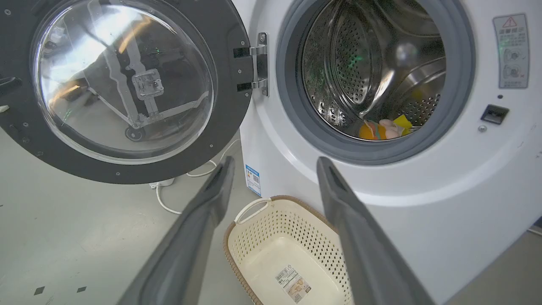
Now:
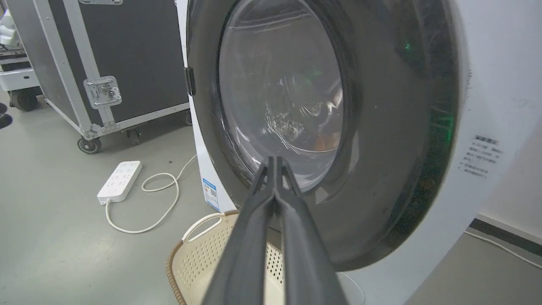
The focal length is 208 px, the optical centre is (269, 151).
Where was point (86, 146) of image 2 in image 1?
[132, 135]
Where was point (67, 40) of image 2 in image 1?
hidden
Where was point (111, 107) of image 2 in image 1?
[155, 98]
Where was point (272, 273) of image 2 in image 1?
[317, 257]
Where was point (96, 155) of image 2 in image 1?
[141, 143]
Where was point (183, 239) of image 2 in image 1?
[235, 221]
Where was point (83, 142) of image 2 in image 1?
[130, 131]
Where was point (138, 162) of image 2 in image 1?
hidden
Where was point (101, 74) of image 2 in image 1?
[146, 66]
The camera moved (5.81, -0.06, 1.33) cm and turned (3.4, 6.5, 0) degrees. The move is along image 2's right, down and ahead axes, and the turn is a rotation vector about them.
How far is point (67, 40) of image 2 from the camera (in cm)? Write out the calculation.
Same point in image 1: hidden, so can't triangulate
Depth ≈ 73.0 cm
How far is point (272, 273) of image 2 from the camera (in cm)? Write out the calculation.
Same point in image 1: (317, 257)
Lens distortion: small
With the camera's turn undone = (317, 257) rotated by (-3.4, -6.5, 0) degrees = (294, 271)
Parallax in x = 294 - 272 = 22 px
Pixels from centre = 294 - 269 = 25 px
Depth = (focal length · move right - pixels from centre · move ahead) / parallax = (208 · 5.81 - 25 · 1.33) / 22 = (1208.48 - 33.25) / 22 = 1175.23 / 22 = 53.4 cm
